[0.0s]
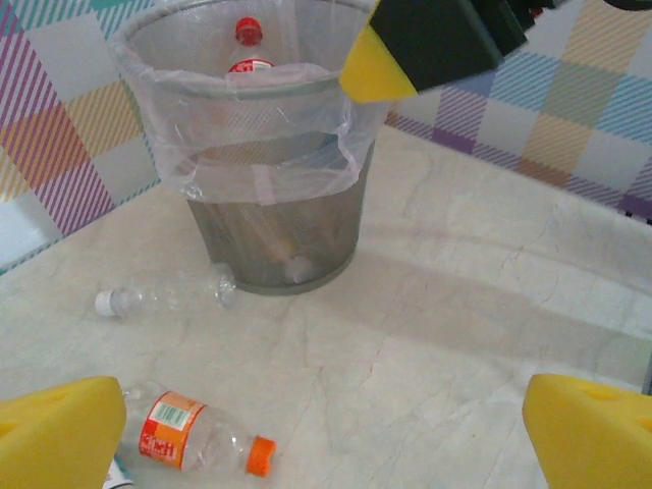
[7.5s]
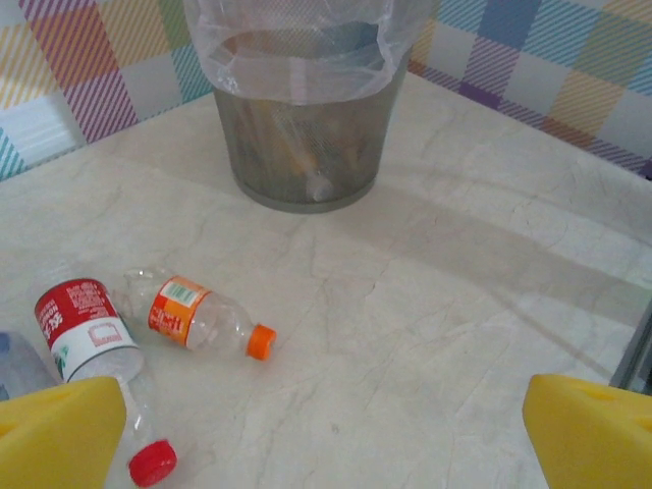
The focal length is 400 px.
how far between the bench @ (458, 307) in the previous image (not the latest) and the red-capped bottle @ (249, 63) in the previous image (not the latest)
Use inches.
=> 14.5 inches
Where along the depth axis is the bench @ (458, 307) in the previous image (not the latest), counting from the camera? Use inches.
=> 19.3 inches
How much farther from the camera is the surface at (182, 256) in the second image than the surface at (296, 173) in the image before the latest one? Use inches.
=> 5.0 inches
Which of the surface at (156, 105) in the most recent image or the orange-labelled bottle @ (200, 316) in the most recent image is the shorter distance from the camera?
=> The orange-labelled bottle @ (200, 316) in the most recent image
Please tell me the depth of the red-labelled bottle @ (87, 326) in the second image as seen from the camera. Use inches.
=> 13.3 inches
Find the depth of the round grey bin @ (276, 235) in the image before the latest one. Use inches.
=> 16.7 inches
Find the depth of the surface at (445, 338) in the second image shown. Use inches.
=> 16.2 inches
